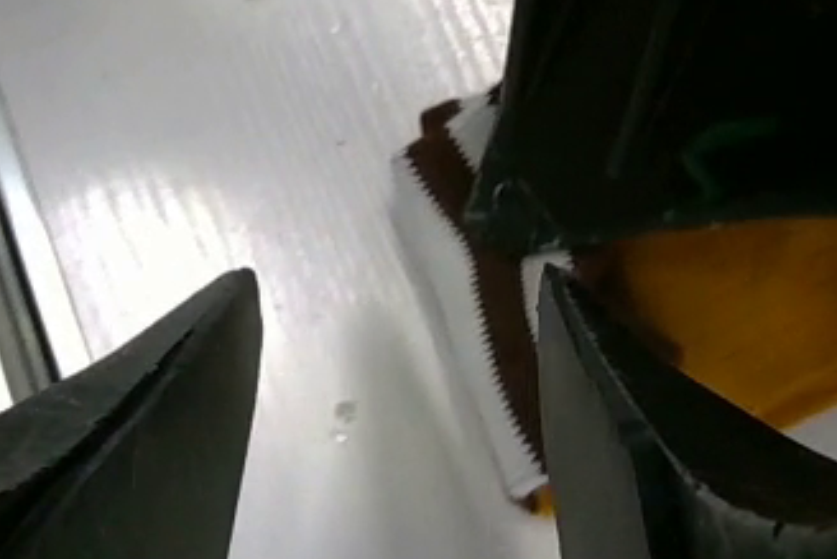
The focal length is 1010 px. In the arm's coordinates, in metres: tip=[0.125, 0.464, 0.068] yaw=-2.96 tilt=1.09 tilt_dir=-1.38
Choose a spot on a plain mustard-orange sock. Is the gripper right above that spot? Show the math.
Plain mustard-orange sock: pixel (792, 317)
Going straight down, the gripper lands at: (409, 325)
Error right in the picture ≈ 0.074 m
Error up in the picture ≈ 0.001 m
Picture right, in the arm's axes = (cos(yaw), sin(yaw)) = (cos(-2.96), sin(-2.96)) = (-0.984, -0.181)
Picture up, in the arm's axes = (-sin(yaw), cos(yaw)) = (0.181, -0.984)
Move = error right × picture right + error up × picture up = 0.074 × (-0.984, -0.181) + 0.001 × (0.181, -0.984) = (-0.073, -0.014) m
Target = tip + move = (0.125, 0.464) + (-0.073, -0.014) = (0.052, 0.450) m
Length of the move = √((-0.073)² + (-0.014)²) = 0.074 m
Lined up (within 0.02 m)? 0.074 ≥ 0.02, so no
